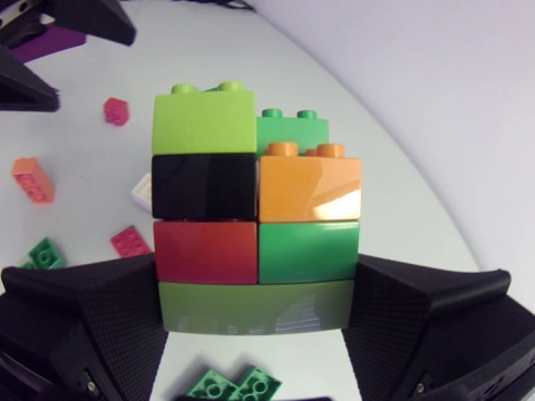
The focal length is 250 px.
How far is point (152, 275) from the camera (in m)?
0.08
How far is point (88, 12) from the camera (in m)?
0.09
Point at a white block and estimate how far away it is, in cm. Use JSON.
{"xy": [142, 189], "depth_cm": 24.8}
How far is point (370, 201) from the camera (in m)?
0.37
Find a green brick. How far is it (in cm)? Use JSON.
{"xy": [308, 251], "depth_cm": 7.9}
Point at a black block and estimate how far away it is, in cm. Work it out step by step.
Pixel: (204, 184)
Edge pixels: (203, 154), (203, 218)
Apparent size = 218 - 154 = 64 px
Real size ~ 2.0 cm
Distance from the camera = focal length * real size / apparent size = 250 * 2.0 / 64 = 7.8 cm
